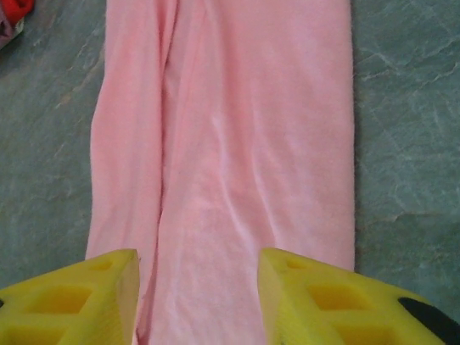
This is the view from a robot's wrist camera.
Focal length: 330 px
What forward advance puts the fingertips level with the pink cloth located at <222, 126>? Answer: about 4.7 in
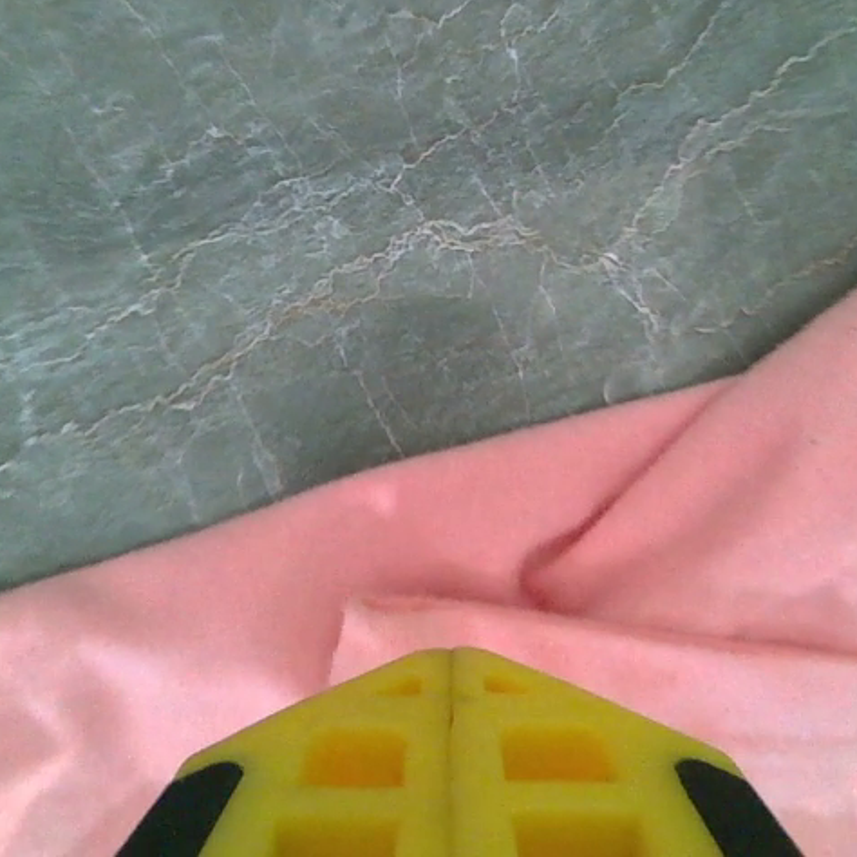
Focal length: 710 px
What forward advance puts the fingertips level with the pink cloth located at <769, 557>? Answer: about 1.0 in
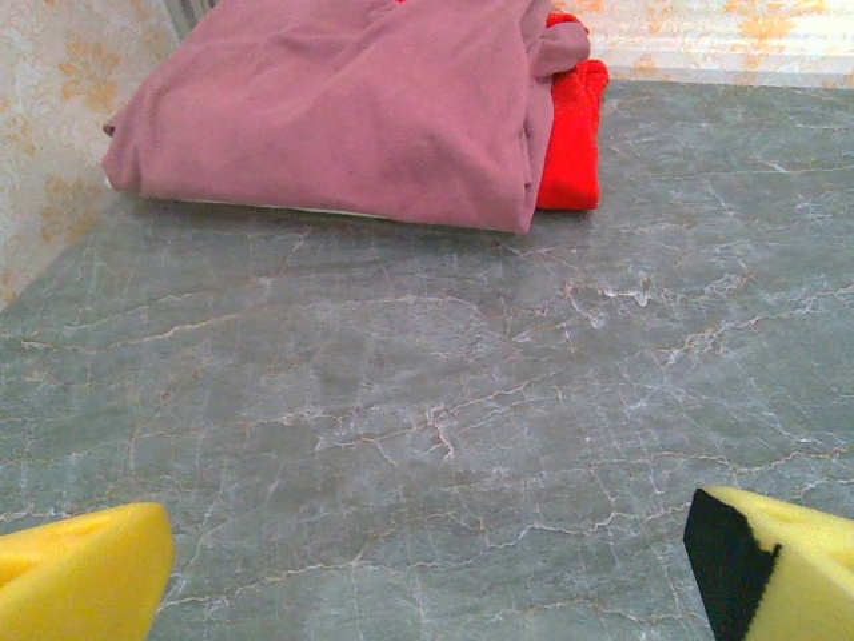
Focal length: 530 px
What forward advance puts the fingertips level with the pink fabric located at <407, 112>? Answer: about 7.5 in
